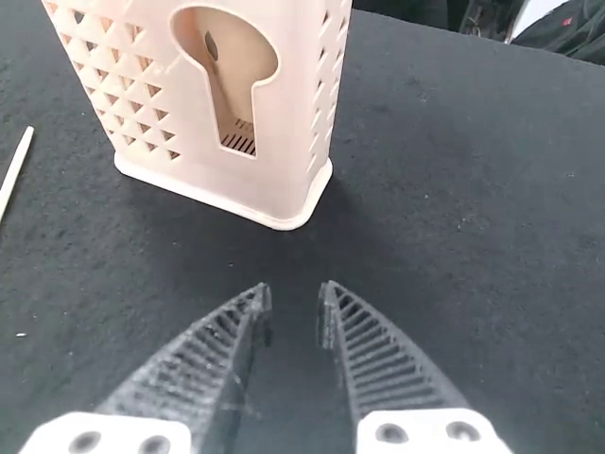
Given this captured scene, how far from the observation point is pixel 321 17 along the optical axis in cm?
17.6

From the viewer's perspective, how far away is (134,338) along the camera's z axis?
0.22 metres

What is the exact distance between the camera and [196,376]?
93 millimetres

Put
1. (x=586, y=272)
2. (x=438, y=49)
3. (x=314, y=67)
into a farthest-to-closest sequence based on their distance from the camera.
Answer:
(x=438, y=49) → (x=586, y=272) → (x=314, y=67)

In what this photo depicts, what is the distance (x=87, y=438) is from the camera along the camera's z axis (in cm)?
7.6

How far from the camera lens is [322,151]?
26.8 centimetres

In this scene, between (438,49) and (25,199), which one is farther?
(438,49)

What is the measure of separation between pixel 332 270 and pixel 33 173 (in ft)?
0.64

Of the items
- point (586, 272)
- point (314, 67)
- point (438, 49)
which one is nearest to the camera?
point (314, 67)

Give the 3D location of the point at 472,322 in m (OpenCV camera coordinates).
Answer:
(0.092, 0.053, 0.227)

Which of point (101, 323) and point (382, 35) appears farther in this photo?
point (382, 35)

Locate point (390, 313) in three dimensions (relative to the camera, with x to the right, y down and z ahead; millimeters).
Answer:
(50, 49, 229)

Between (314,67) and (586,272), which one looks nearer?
(314,67)

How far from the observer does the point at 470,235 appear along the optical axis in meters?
0.25

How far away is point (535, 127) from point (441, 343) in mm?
180

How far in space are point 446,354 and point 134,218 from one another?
0.19m

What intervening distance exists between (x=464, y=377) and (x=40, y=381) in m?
0.21

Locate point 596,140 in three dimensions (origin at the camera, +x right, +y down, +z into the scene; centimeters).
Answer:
(21.0, -5.7, 30.2)

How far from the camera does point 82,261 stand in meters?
0.24

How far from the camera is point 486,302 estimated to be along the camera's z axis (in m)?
0.23

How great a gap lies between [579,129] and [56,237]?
1.162 ft

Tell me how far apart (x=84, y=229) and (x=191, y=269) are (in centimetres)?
6.9

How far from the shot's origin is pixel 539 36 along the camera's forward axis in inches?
40.63
